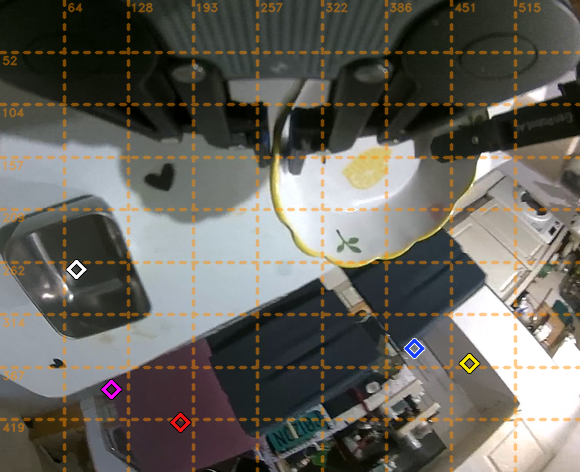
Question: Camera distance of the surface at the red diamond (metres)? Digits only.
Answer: 1.32

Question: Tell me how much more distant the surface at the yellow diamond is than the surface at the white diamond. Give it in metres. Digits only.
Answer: 1.42

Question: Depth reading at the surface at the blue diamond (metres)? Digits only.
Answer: 2.08

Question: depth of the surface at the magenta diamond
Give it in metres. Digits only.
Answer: 1.45

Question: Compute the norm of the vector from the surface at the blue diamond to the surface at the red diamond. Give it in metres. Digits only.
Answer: 1.70

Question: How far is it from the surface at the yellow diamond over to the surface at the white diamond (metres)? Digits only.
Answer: 2.17

